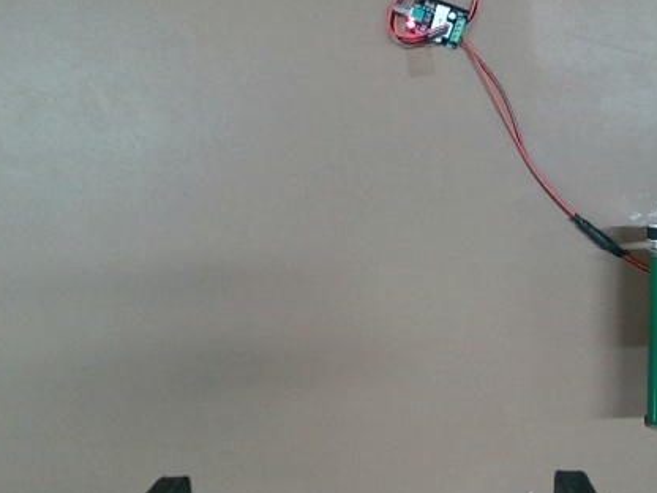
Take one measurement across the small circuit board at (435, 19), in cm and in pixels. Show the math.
Real size ~ 4.9 cm
Edge pixels: (411, 10), (463, 31)
Size in pixels = sqrt((463 - 411)**2 + (31 - 10)**2) = 56 px
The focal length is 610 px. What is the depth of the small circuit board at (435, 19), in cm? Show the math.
Distance from the camera = focal length * real size / size in pixels = 610 * 4.9 / 56 = 53.4 cm
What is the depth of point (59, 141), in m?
0.573
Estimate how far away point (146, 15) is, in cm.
55.2
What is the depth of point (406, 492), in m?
0.622
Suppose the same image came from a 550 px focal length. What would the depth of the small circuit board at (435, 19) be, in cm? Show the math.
Distance from the camera = focal length * real size / size in pixels = 550 * 4.9 / 56 = 48.1 cm
